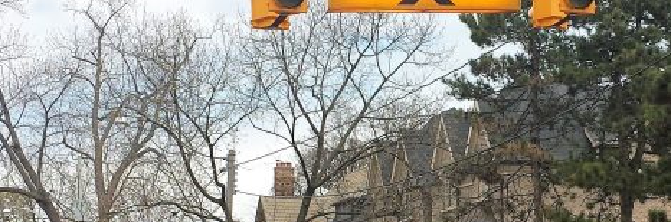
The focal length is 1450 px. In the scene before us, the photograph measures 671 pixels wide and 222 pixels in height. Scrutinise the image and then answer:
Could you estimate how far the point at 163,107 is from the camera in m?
37.6

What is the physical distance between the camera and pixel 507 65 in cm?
3913

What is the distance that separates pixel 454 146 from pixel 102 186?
11.1m

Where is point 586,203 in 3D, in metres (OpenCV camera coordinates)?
(6.47, 2.40, 37.10)

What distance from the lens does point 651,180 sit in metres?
27.8

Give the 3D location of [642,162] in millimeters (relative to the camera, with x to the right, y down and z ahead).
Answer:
(7206, 1203, 33677)

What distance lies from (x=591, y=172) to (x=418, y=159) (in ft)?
69.4

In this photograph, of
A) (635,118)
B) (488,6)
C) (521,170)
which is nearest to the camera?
(488,6)

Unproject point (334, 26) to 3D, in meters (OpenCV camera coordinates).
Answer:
(-0.01, -2.08, 35.79)

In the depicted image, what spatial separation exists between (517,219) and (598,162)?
8881mm

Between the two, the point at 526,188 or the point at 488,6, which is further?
the point at 526,188

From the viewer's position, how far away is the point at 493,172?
39014mm

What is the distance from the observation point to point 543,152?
38148 millimetres

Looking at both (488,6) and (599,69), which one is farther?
(599,69)

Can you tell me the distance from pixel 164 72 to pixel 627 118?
1213cm

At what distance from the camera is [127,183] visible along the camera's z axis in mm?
44576

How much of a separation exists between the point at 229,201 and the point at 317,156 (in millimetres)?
2380

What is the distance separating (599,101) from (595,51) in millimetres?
1491

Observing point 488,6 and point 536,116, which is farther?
point 536,116

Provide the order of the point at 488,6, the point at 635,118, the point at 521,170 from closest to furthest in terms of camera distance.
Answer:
the point at 488,6 < the point at 635,118 < the point at 521,170

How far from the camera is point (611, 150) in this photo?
3678 centimetres

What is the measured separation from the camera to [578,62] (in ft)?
126

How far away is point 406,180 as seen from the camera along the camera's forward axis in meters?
35.9
